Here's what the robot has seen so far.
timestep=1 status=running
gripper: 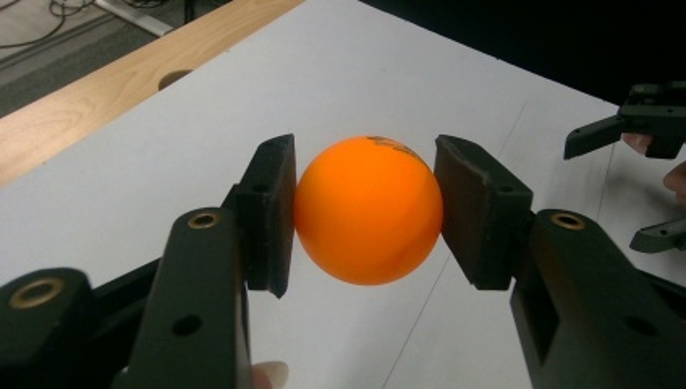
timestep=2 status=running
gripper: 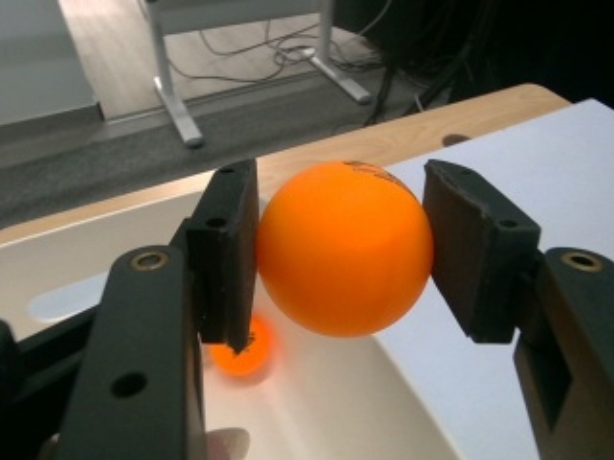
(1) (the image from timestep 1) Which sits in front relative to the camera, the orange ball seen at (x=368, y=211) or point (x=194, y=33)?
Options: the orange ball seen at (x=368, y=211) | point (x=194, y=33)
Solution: the orange ball seen at (x=368, y=211)
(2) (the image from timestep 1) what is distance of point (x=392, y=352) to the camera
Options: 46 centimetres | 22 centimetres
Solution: 22 centimetres
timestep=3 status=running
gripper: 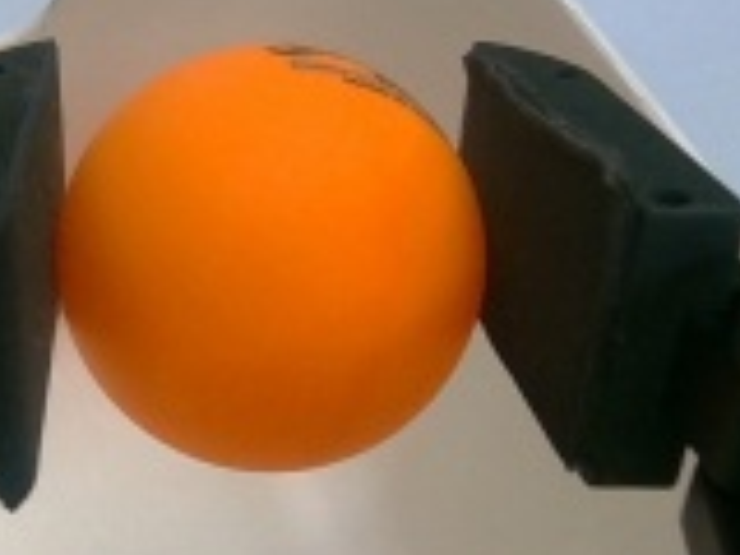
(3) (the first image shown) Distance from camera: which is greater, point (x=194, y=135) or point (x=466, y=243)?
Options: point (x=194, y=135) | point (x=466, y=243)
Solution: point (x=194, y=135)
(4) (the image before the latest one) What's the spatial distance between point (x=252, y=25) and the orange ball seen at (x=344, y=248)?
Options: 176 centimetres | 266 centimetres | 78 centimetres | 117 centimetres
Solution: 266 centimetres
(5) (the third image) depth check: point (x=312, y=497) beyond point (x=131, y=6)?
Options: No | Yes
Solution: Yes
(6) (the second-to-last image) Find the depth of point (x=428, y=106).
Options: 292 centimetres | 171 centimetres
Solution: 171 centimetres
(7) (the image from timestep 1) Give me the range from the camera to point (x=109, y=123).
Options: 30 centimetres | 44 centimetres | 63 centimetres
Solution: 30 centimetres
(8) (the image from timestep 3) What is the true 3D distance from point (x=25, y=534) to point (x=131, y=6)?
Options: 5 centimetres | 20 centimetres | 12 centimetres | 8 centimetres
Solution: 12 centimetres
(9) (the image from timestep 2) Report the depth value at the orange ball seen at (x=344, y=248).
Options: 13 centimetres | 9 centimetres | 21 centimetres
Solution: 9 centimetres
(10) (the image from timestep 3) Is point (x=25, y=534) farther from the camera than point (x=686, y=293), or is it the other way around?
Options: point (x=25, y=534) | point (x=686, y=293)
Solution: point (x=25, y=534)
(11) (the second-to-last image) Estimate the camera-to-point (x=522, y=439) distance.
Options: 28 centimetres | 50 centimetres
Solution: 28 centimetres
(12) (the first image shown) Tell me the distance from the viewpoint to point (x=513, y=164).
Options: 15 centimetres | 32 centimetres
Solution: 32 centimetres
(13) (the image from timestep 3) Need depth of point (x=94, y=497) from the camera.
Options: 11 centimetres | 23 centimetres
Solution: 23 centimetres
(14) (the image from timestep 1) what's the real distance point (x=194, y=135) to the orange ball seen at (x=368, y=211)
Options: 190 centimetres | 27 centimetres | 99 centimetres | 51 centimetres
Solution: 27 centimetres
